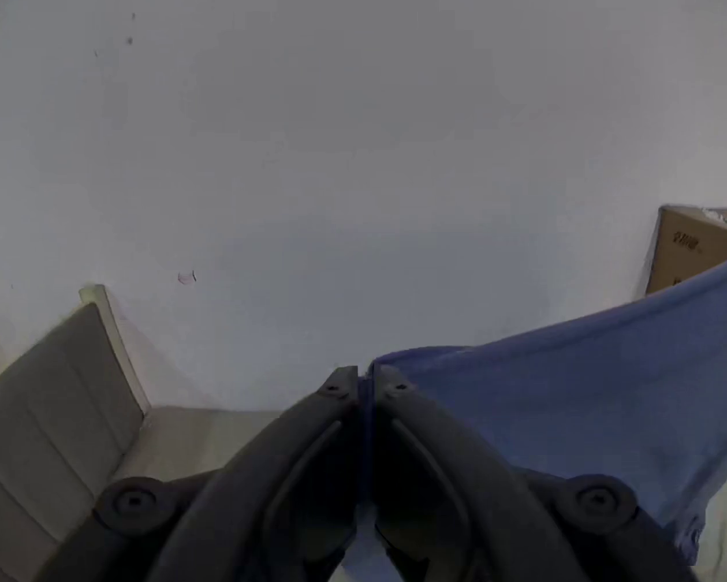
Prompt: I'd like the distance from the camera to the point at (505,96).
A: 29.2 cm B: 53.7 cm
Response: B

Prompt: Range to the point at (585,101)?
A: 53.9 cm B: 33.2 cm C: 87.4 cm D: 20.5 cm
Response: A

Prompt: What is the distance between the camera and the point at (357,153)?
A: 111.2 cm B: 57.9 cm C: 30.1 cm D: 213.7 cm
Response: B

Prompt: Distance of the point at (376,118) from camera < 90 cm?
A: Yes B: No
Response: A

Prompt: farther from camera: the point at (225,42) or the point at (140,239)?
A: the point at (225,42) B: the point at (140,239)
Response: B

